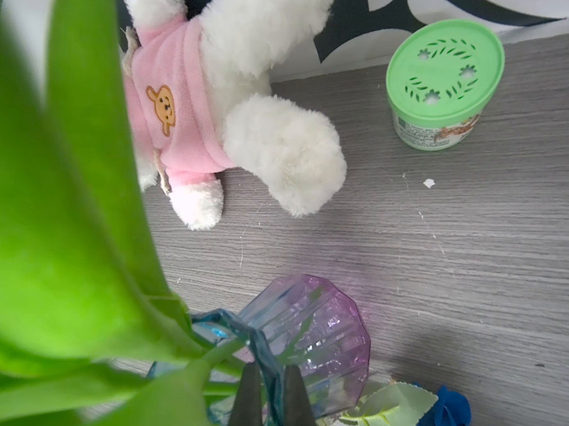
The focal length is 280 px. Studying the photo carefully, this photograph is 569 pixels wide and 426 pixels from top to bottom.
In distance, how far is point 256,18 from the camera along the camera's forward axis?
0.188 metres

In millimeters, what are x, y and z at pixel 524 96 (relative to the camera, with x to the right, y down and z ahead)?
(179, -81, 205)

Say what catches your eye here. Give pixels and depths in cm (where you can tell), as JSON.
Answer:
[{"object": "plush bear", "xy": [181, 114], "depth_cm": 23.6}, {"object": "purple vase", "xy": [317, 327]}]

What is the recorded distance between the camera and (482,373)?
179 mm

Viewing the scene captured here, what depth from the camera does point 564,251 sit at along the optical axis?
17.6 cm

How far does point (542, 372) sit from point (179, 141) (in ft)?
1.019

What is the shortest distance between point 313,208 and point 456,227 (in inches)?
4.33

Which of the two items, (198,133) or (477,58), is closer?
(477,58)

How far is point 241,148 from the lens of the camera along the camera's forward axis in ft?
0.730

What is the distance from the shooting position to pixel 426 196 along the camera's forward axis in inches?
8.59

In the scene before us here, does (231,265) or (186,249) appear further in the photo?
(186,249)

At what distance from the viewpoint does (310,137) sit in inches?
7.21

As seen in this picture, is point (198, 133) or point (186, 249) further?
point (186, 249)

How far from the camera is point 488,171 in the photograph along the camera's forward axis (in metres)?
0.204

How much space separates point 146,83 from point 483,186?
0.936 feet

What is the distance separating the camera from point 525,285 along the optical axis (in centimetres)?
18.0

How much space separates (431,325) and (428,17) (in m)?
0.231

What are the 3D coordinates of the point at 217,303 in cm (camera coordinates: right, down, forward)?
(-6.9, 8.7, 28.0)
